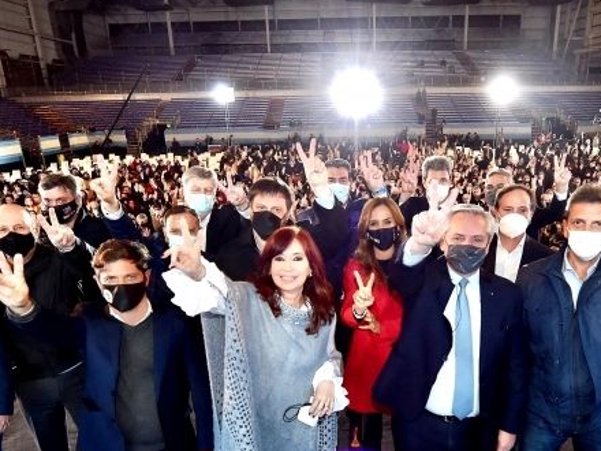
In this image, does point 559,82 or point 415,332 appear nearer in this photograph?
point 415,332

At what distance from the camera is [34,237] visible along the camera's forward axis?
3.32m

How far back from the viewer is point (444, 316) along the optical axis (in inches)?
86.0

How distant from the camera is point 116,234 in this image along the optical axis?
12.0 feet

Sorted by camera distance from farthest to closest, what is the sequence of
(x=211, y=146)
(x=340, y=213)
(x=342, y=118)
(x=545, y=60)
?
(x=545, y=60)
(x=342, y=118)
(x=211, y=146)
(x=340, y=213)

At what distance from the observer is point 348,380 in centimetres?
285

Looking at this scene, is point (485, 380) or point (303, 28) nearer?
point (485, 380)

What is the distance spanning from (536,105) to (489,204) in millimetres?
29061

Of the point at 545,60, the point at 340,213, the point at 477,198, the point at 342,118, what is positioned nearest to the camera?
the point at 340,213

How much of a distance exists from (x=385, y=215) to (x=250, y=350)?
1.14 metres

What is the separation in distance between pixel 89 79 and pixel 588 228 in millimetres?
39207

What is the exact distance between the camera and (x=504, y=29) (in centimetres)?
3758

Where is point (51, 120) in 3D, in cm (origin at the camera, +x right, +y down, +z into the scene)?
(-1240, -510, 3067)

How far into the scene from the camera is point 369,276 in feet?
8.22

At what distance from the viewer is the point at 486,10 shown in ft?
122

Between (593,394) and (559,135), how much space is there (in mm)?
24872

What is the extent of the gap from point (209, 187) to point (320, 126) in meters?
25.7

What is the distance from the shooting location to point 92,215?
3.79 meters

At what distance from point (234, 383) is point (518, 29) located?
4191cm

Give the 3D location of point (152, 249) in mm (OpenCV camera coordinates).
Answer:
(-858, 168, 3357)

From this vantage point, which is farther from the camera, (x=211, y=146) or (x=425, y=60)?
(x=425, y=60)

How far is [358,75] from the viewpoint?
1335 inches

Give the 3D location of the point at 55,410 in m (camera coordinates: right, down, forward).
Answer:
(-1.41, 1.12, 3.26)
